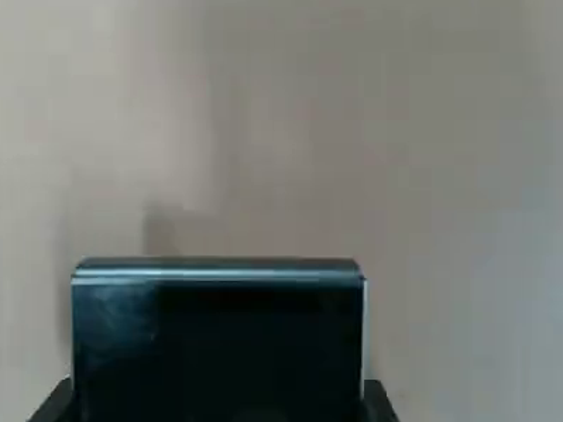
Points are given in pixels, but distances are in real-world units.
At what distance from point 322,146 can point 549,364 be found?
113 millimetres

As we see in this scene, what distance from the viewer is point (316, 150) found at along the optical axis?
19.1 centimetres

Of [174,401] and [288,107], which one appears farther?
[288,107]

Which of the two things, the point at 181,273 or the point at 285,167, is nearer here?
the point at 181,273

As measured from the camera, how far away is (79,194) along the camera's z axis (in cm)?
18.4

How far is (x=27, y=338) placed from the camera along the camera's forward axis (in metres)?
0.182

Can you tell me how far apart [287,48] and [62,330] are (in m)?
0.124

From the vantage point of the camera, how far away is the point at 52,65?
0.182m

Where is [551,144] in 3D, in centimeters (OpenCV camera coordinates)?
(9.5, -2.3, 19.7)

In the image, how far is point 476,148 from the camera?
195 millimetres

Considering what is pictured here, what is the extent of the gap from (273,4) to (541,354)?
155 mm

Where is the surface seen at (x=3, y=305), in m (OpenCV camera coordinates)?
(-0.095, 0.032, 0.182)

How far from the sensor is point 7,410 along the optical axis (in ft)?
0.598

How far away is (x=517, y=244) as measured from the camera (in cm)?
19.7

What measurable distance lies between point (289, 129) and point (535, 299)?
0.348 feet

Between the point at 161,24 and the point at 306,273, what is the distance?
0.348 ft

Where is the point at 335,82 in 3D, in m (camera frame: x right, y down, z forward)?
(0.018, -0.044, 0.191)

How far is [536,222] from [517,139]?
0.099 feet

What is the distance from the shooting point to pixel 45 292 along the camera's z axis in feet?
0.601

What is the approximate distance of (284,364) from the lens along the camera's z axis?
131 mm

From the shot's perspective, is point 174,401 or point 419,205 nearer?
point 174,401
